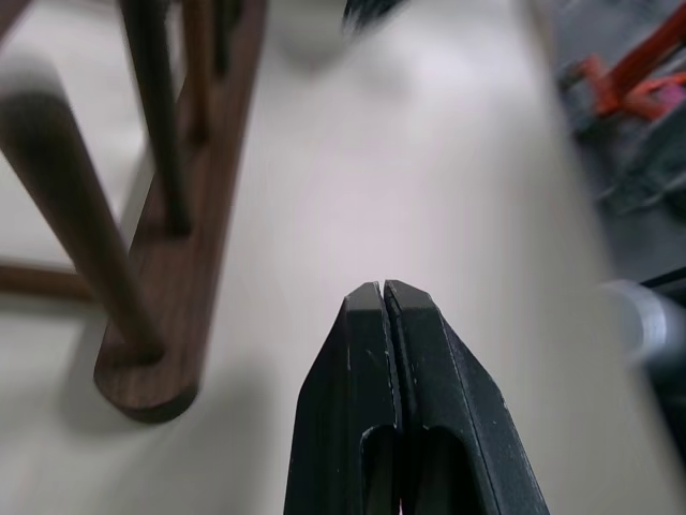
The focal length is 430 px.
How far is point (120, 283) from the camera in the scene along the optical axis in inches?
3.03

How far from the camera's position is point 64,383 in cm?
11.5

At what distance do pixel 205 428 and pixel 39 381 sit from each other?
47 millimetres

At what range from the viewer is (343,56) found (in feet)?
0.741

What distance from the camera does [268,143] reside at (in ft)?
0.592

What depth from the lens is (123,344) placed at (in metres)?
0.110

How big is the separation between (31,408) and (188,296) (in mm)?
49

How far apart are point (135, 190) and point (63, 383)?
0.070 m

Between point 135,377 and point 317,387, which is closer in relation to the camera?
point 317,387

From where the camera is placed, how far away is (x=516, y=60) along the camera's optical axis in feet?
0.890

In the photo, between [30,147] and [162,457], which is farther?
[162,457]

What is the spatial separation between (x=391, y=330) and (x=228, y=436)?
0.068m

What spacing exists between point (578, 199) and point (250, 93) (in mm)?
167

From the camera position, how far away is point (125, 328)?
0.092 meters

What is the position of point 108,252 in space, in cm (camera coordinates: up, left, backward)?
(0.1, 3.9, -7.0)

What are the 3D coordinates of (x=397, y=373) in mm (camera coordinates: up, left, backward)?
(-18, -8, -66)

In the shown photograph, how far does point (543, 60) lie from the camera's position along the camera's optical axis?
11.20 inches

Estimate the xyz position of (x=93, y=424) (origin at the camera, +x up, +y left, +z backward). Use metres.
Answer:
(-0.044, 0.066, -0.111)

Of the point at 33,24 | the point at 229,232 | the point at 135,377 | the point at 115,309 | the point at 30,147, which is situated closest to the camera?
the point at 30,147

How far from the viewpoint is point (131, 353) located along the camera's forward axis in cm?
10.8

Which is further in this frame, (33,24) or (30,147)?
(33,24)

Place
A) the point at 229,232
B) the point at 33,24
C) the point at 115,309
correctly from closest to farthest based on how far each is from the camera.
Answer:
the point at 115,309 → the point at 229,232 → the point at 33,24
